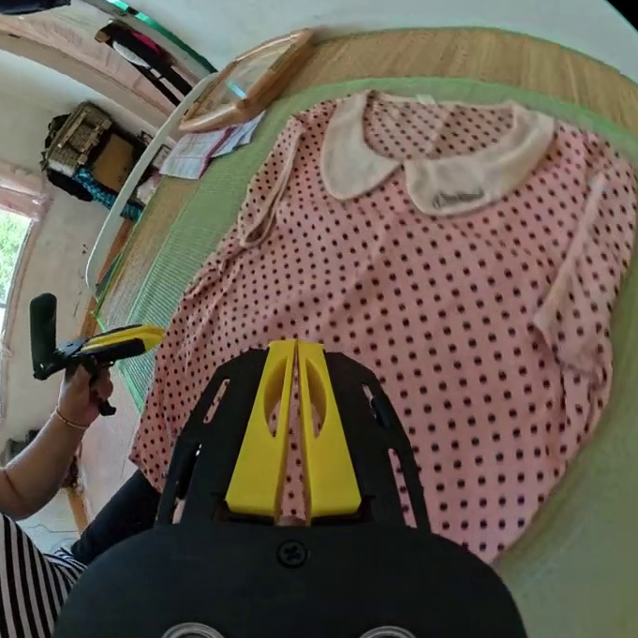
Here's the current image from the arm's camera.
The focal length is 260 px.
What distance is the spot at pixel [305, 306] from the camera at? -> 31.8 centimetres.
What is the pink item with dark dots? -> a collared blouse
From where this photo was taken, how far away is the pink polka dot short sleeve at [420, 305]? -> 25.6 centimetres.
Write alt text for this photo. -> A yellow-and-black gripper hovers over a pink polka dot top laid on a green mat, while a person holds another gripper at left.
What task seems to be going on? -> handling or folding clothes
